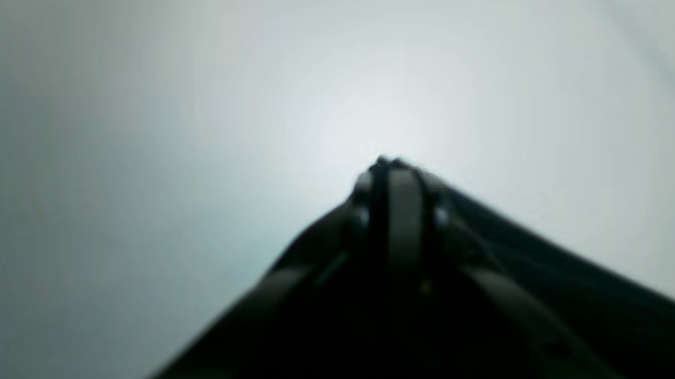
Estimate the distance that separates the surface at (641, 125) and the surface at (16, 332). Roughly 35.6cm.
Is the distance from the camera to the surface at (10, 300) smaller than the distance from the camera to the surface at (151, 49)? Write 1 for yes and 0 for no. 1
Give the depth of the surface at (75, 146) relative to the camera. Its depth is about 20.7cm.
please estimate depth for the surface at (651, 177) It's roughly 22.9cm from the lens.
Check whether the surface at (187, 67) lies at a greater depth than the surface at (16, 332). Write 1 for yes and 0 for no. 1
